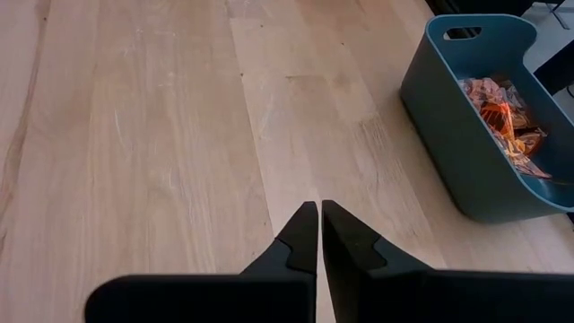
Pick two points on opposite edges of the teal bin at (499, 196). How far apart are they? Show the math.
Physical size ≈ 14.2 cm
Edge pixels: (425, 144), (550, 96)
Apparent size = sqrt((550 - 425)^2 + (144 - 96)^2) = 134 px
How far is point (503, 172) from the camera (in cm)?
21.3
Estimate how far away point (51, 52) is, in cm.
28.1
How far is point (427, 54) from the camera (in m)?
0.271
